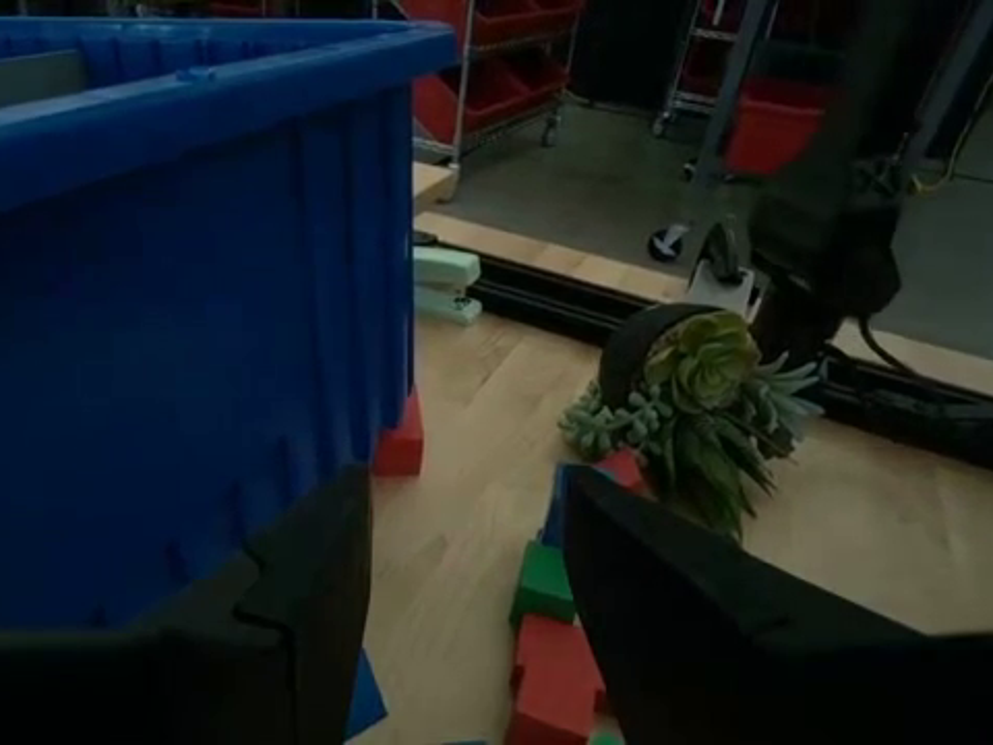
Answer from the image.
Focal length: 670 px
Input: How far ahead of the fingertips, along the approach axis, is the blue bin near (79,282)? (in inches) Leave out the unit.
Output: 2
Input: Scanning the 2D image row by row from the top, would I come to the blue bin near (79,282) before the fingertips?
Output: yes
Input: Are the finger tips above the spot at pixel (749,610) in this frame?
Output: yes
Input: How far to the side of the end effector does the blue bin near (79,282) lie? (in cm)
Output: left by 9
